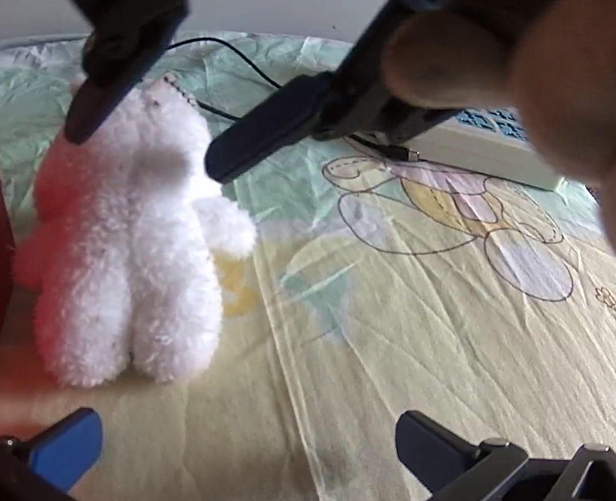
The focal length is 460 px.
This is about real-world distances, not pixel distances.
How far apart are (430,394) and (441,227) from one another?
124mm

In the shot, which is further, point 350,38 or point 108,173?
point 350,38

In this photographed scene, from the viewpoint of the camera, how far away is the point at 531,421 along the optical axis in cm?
17.3

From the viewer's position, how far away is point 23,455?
8.1 cm

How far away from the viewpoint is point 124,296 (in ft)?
0.476

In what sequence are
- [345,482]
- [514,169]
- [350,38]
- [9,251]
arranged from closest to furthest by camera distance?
[345,482], [9,251], [514,169], [350,38]

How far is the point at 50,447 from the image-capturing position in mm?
91

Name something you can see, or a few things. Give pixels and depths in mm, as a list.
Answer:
- bunny (129,262): 146 mm

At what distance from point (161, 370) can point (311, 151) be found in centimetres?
20.4

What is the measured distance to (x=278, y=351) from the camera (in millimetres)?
179

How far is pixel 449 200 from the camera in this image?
0.298 m

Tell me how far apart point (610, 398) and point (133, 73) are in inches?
9.72

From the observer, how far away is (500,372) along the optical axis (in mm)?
192

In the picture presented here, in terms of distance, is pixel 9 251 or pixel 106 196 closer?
pixel 106 196

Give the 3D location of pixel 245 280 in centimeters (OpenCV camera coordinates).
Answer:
(-2.8, 1.4, 20.7)

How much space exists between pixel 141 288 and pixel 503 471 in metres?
0.123

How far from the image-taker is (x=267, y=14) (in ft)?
1.614

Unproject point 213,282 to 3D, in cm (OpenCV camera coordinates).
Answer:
(-3.4, 1.1, 16.1)
